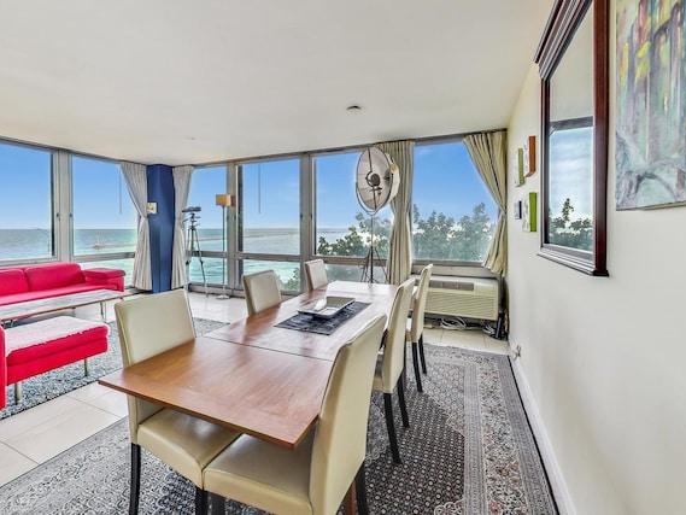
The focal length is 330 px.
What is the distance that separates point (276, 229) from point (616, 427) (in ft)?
16.8

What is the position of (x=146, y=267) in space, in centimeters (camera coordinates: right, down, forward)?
(-363, 18, 596)

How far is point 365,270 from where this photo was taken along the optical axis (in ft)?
15.4

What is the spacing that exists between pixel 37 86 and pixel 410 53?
3.03 metres

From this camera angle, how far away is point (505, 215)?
4055 mm

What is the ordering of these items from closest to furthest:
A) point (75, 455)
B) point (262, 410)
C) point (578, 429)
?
point (262, 410), point (578, 429), point (75, 455)

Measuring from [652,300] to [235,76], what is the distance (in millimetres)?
2822

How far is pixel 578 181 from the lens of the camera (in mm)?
1422

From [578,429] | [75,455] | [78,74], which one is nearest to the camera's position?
[578,429]

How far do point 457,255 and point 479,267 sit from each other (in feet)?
1.01

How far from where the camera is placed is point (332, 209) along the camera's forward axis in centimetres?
523

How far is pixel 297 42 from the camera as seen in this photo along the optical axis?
2149mm

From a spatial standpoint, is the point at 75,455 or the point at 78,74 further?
the point at 78,74

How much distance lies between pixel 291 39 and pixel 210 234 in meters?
4.75

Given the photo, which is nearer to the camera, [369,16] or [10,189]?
[369,16]

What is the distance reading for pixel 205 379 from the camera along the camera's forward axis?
1.23 meters

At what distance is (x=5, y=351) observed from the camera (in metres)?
2.01

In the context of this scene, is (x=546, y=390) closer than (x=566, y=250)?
No

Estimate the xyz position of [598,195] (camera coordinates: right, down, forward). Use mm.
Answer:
(856, -207, 1170)

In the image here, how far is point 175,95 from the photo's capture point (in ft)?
9.62

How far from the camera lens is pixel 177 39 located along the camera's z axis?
2.06m

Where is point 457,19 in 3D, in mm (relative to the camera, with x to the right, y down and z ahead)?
(657, -1376, 1970)

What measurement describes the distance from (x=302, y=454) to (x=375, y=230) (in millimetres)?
3973
